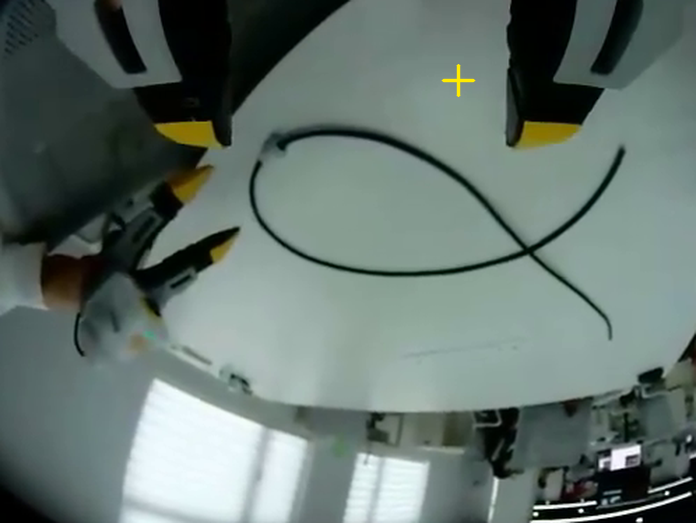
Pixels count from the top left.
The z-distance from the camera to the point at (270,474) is 80.6 in.
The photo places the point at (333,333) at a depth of 24.8 in.
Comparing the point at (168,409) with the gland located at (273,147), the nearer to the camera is the gland located at (273,147).
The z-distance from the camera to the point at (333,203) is 13.2 in.
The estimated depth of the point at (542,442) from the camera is 39.0 in.
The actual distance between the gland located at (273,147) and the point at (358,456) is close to 129.9 in.
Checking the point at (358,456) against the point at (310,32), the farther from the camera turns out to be the point at (358,456).
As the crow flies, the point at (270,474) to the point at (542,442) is 86.3 in.
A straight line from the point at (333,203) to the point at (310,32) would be 7.5 in long.
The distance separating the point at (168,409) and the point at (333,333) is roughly 78.5 in.
